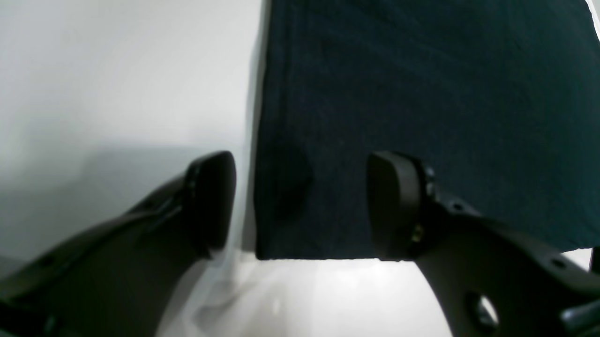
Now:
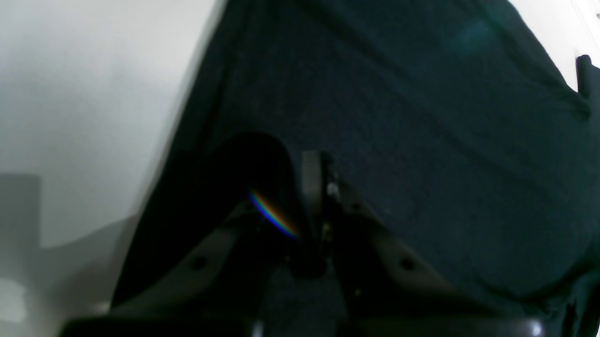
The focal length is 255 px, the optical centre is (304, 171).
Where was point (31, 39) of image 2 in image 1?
out of view
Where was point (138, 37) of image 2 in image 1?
out of view
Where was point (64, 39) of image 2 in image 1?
out of view
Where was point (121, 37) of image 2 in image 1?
out of view
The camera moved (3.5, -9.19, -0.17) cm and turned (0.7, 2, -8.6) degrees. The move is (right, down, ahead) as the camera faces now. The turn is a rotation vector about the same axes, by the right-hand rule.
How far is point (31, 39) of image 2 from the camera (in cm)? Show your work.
Same point in image 1: out of view, so can't triangulate
Depth by eye: about 10.8 cm
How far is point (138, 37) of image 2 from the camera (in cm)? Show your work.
Same point in image 1: out of view, so can't triangulate
Depth by eye: about 12.6 cm
